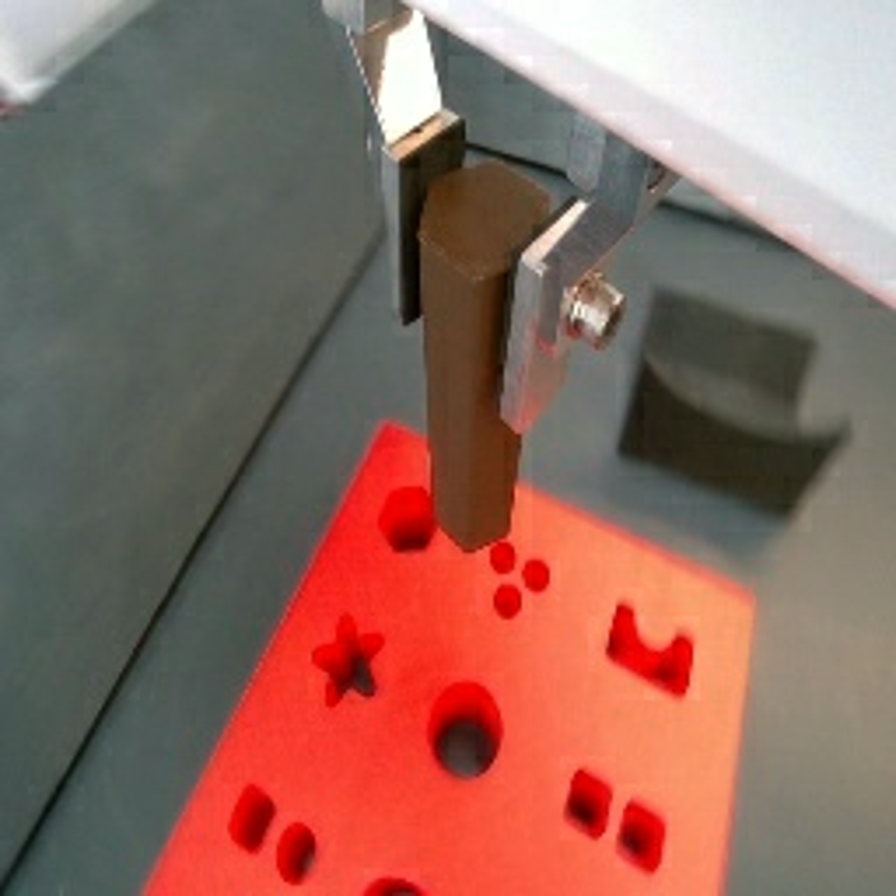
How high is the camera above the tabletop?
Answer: 328 millimetres.
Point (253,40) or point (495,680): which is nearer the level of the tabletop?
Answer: Point (495,680).
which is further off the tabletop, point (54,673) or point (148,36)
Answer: Point (148,36).
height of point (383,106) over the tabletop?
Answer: 260 millimetres.
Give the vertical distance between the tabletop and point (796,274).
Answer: 0 millimetres.
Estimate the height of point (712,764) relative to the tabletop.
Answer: 49 millimetres.
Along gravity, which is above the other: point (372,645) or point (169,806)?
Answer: Point (372,645).
